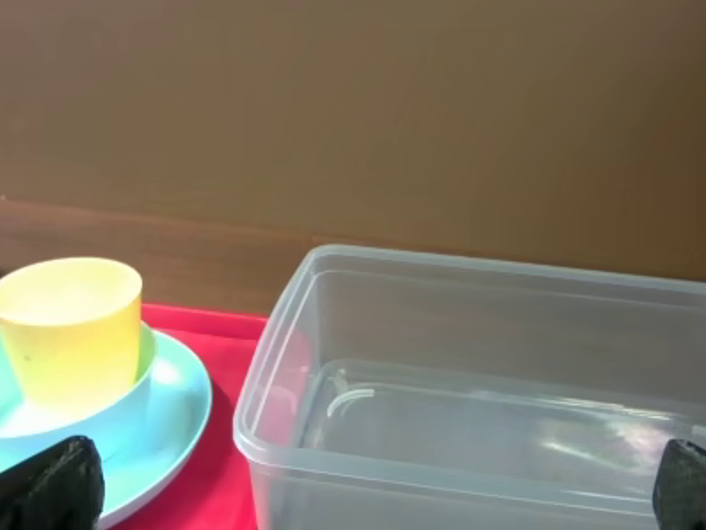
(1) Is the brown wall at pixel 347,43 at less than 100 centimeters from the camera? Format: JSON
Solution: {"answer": true}
